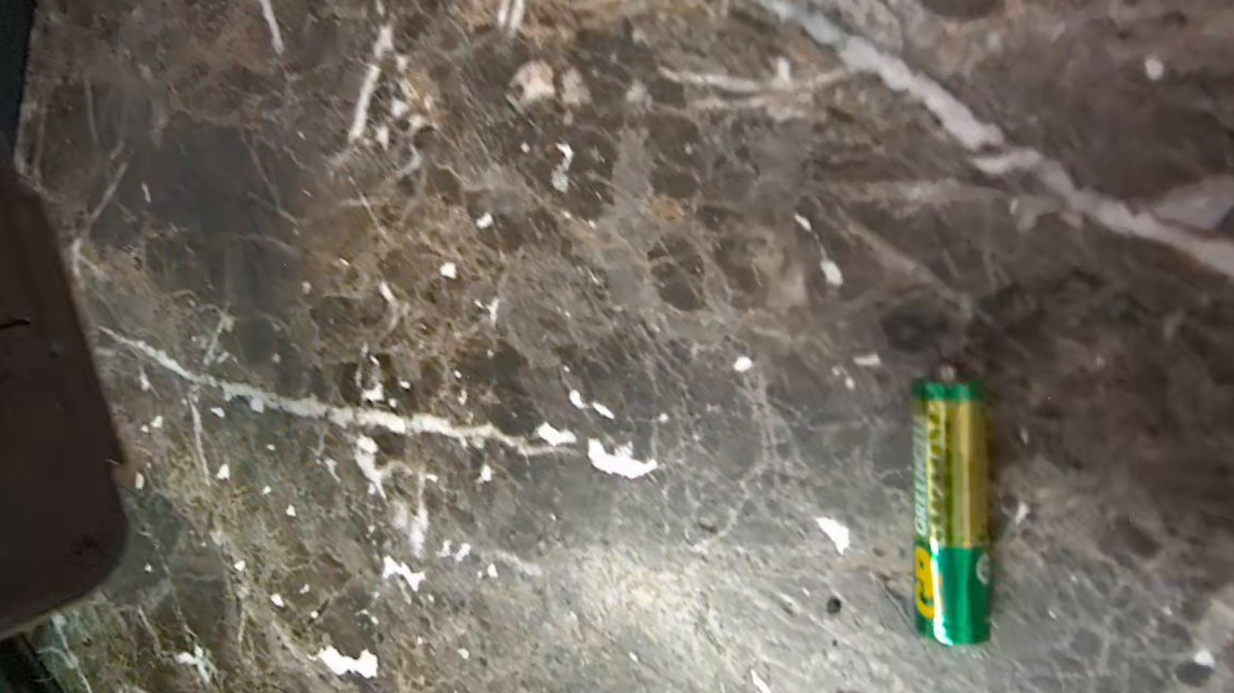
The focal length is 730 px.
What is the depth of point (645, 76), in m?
0.19
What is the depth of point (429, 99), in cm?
23.1
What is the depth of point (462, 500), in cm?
22.5
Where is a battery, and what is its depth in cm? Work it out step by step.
Location: (950, 512)
Endpoints: (913, 511), (993, 511)
Apparent span = 993 − 913 = 80 px
Real span ≈ 1.5 cm
Distance from the camera = focal length × real span ÷ apparent span = 730 × 1.5 ÷ 80 = 13.7 cm
